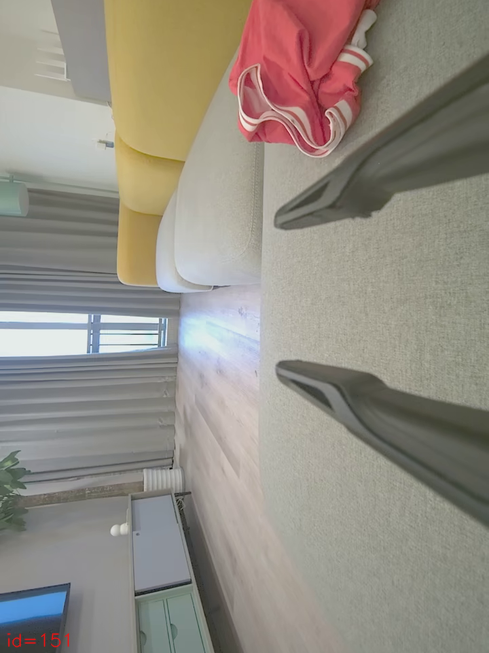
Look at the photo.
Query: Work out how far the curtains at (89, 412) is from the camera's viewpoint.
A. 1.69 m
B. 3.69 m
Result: B. 3.69 m
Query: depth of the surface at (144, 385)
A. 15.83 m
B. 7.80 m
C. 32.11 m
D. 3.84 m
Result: D. 3.84 m
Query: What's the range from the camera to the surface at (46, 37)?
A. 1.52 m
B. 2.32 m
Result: A. 1.52 m
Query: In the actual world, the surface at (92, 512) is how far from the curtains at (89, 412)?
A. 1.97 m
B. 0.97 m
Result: B. 0.97 m
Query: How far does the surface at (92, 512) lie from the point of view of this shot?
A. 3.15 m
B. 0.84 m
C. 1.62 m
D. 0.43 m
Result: A. 3.15 m
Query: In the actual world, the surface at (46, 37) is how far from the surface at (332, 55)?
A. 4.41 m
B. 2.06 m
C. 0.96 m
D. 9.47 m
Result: B. 2.06 m
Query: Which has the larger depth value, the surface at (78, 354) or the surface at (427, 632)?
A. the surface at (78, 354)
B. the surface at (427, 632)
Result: A. the surface at (78, 354)
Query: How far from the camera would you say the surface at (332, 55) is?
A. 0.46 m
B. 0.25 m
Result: B. 0.25 m
